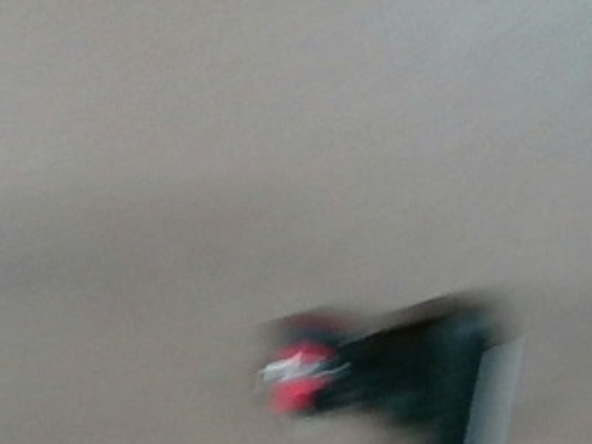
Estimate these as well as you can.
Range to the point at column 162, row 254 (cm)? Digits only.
26.1
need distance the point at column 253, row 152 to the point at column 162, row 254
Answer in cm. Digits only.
4.1
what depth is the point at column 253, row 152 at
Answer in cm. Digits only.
25.8
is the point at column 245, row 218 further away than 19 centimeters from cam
yes
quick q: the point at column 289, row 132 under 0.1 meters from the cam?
no
